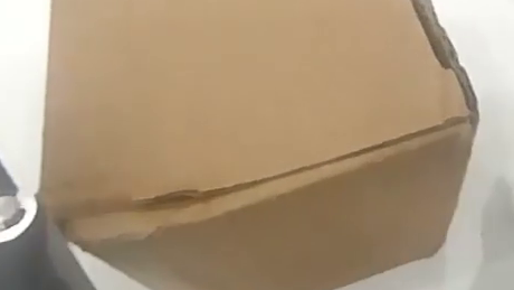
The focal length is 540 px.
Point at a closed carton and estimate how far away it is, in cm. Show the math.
Position in the image: (240, 65)
Edge pixels: (42, 168), (443, 30)
Apparent span = sqrt((443 - 42)^2 + (168 - 30)^2) = 424 px
Real span: about 8.1 cm
Depth = focal length * real span / apparent span = 540 * 8.1 / 424 = 10.3 cm
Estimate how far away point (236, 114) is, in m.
0.101
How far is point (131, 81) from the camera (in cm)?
10.8
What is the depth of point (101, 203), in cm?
9.5
